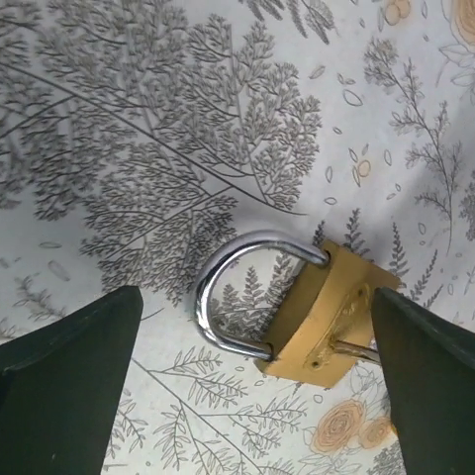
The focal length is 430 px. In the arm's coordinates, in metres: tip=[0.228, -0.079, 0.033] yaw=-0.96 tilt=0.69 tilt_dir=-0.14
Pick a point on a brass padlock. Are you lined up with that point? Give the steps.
Brass padlock: at (320, 335)
Where the gripper would land if lowered vertically: (230, 272)
Gap right in the picture ≈ 0.039 m
Gap up in the picture ≈ -0.037 m
Picture right, in the arm's axes = (cos(yaw), sin(yaw)) = (cos(-0.96), sin(-0.96)) = (0.574, -0.819)
Picture up, in the arm's axes = (-sin(yaw), cos(yaw)) = (0.819, 0.574)
Move = gap right · picture right + gap up · picture up = 0.039 · (0.574, -0.819) + (-0.037) · (0.819, 0.574) = (-0.008, -0.053) m
Goal = tip + move = (0.228, -0.079) + (-0.008, -0.053) = (0.220, -0.132) m
Length of the move = √((-0.008)² + (-0.053)²) = 0.054 m
Lined up (within 0.02 m)? 0.054 ≥ 0.02, so no
